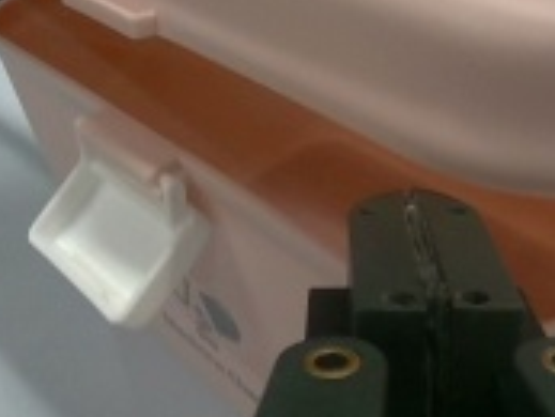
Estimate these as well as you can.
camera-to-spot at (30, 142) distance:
410 millimeters
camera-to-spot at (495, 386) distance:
75 millimeters
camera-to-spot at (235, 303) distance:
186 millimeters
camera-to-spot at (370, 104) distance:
86 millimeters
